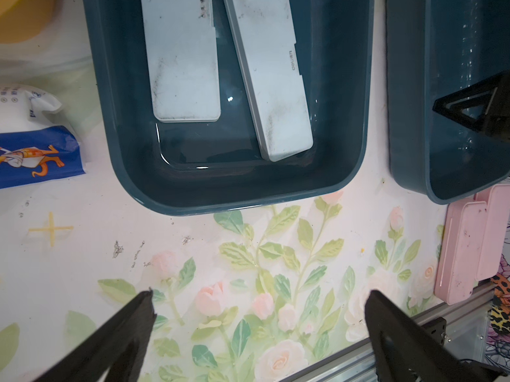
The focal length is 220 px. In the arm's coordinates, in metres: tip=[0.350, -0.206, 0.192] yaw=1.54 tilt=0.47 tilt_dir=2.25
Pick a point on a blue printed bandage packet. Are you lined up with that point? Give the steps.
Blue printed bandage packet: at (13, 149)
Going straight down, the gripper lands at: (208, 201)
Offset right in the picture ≈ -0.152 m
Offset up in the picture ≈ 0.060 m
Picture right, in the arm's axes = (cos(yaw), sin(yaw)) = (cos(1.54), sin(1.54)) = (0.031, 1.000)
Picture up, in the arm's axes = (-sin(yaw), cos(yaw)) = (-1.000, 0.031)
Move = offset right × picture right + offset up × picture up = -0.152 × (0.031, 1.000) + 0.060 × (-1.000, 0.031) = (-0.065, -0.150) m
Target = tip + move = (0.350, -0.206) + (-0.065, -0.150) = (0.285, -0.356) m
Length of the move = √((-0.065)² + (-0.150)²) = 0.163 m
Lined up (within 0.02 m)? 0.163 ≥ 0.02, so no
